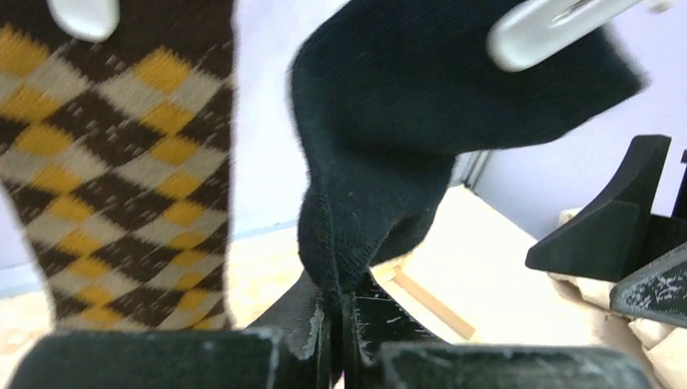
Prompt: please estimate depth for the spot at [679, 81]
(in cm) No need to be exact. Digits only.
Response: 67

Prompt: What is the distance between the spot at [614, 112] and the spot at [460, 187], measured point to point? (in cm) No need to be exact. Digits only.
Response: 30

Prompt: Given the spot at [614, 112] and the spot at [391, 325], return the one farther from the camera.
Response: spot at [614, 112]

